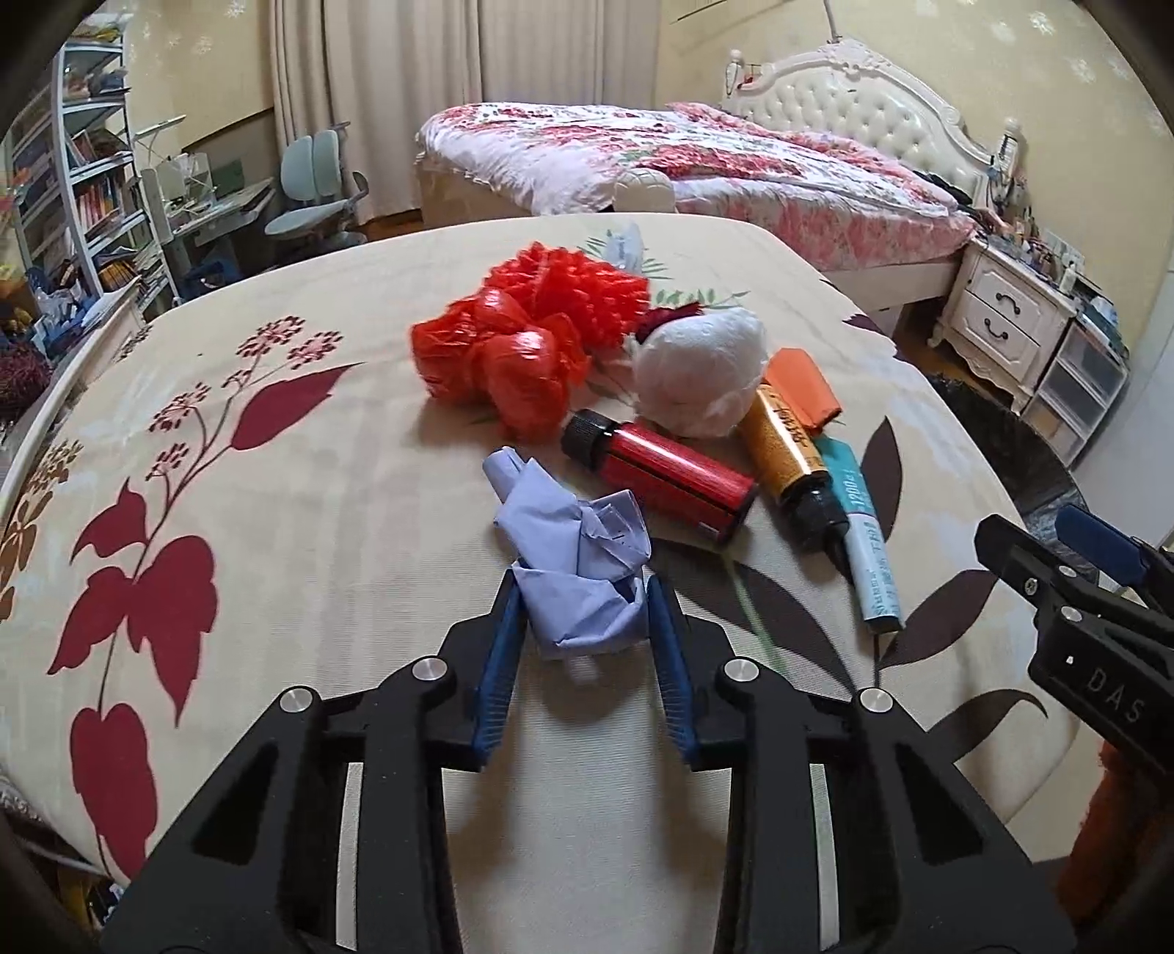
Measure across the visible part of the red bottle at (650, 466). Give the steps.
Actual size ≈ 6.9 cm
Opposite edges: (567, 423), (745, 516)
Size in pixels = √((745 − 567)² + (516 − 423)²) = 201 px
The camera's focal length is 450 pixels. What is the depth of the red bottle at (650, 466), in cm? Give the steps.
Depth = focal length × actual size ÷ size in pixels = 450 × 6.9 ÷ 201 = 15.4 cm
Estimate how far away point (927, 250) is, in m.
1.036
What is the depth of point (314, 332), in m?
0.253
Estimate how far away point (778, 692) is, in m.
0.066
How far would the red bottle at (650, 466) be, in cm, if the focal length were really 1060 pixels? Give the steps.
Depth = focal length × actual size ÷ size in pixels = 1060 × 6.9 ÷ 201 = 36.4 cm
